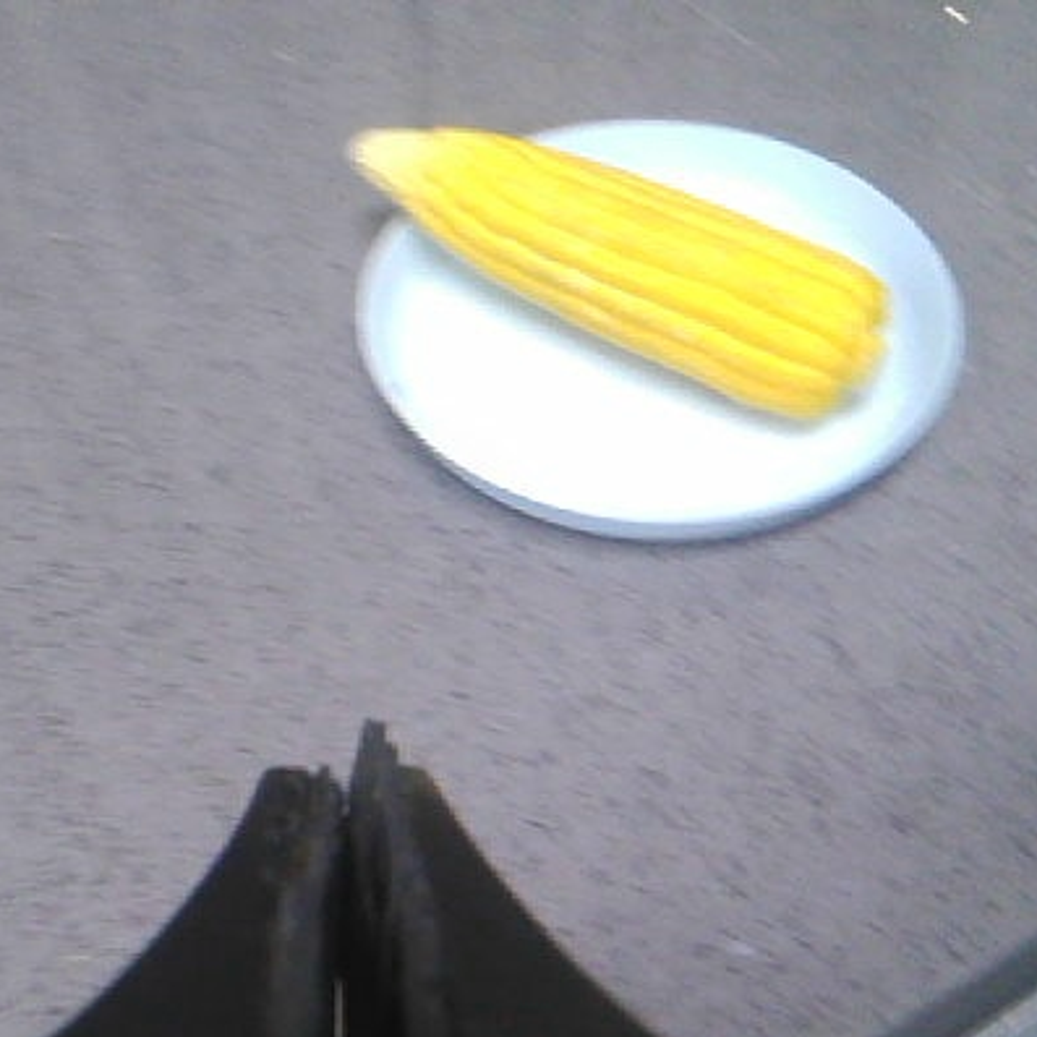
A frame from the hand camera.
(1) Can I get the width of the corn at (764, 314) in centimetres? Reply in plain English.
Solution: Somewhere near 4.9 centimeters.
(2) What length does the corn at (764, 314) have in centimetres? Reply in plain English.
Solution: It's 18.7 centimeters long.
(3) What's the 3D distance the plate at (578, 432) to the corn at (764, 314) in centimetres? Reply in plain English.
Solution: Straight line: 6.3 centimeters.
